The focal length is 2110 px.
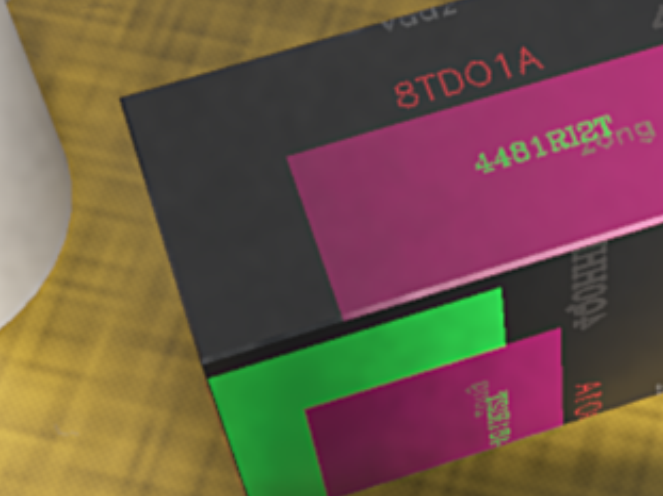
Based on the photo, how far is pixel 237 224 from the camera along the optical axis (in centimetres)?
39.1

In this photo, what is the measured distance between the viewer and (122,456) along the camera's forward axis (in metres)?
0.450

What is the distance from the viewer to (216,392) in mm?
387

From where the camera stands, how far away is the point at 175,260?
38.8cm
